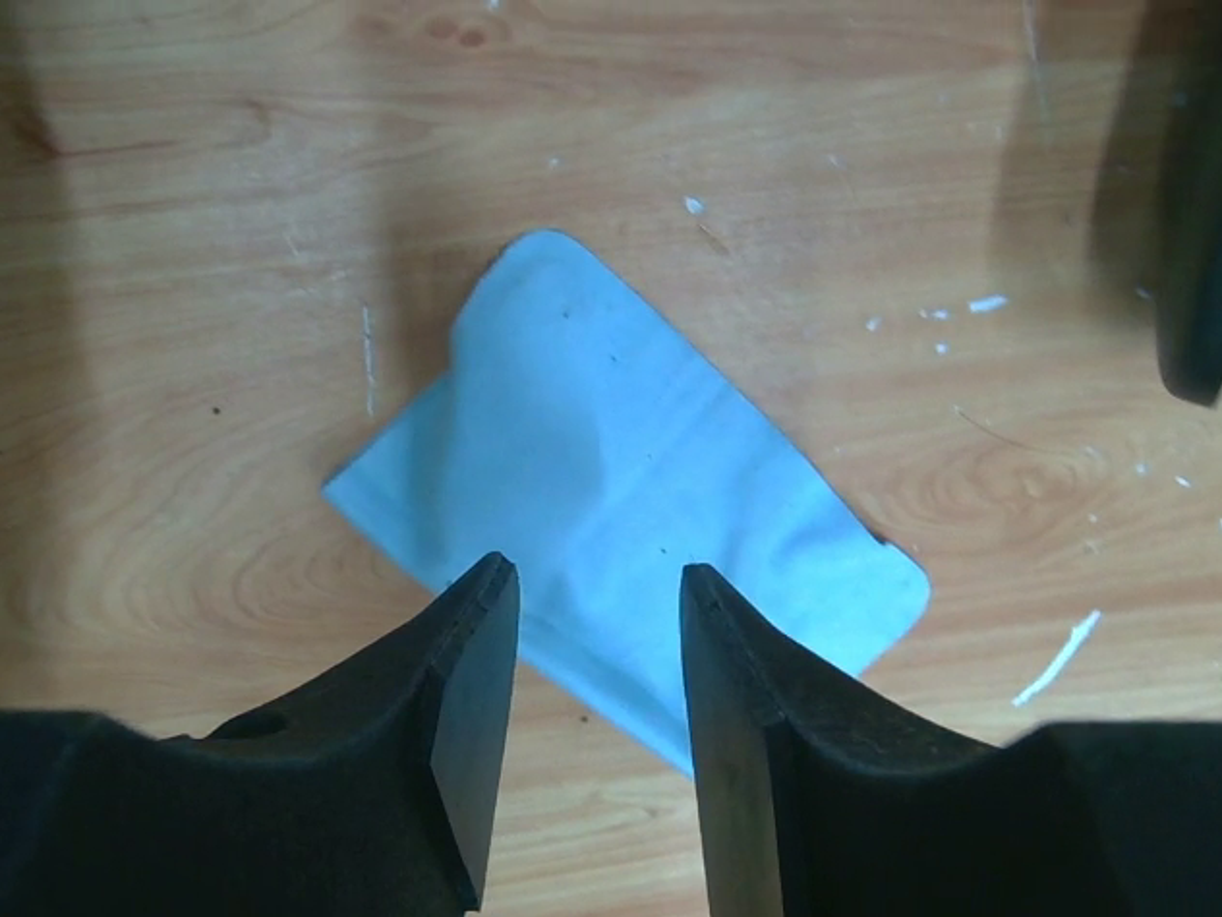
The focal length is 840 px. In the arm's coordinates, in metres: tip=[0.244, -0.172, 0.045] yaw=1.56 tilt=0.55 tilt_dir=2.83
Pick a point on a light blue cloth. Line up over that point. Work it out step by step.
Light blue cloth: pixel (581, 455)
Where the gripper would land: (569, 503)
Gap right in the image ≈ 0.003 m
Gap up in the image ≈ 0.011 m
Image right, in the arm's axes = (cos(yaw), sin(yaw)) = (cos(1.56), sin(1.56)) = (0.011, 1.000)
Image up, in the arm's axes = (-sin(yaw), cos(yaw)) = (-1.000, 0.011)
Move = gap right · image right + gap up · image up = 0.003 · (0.011, 1.000) + 0.011 · (-1.000, 0.011) = (-0.011, 0.003) m
Target = tip + move = (0.244, -0.172) + (-0.011, 0.003) = (0.233, -0.169) m
Distance to move = √((-0.011)² + 0.003²) = 0.011 m
Lined up to begin with (within 0.02 m)? 0.011 < 0.02, so yes
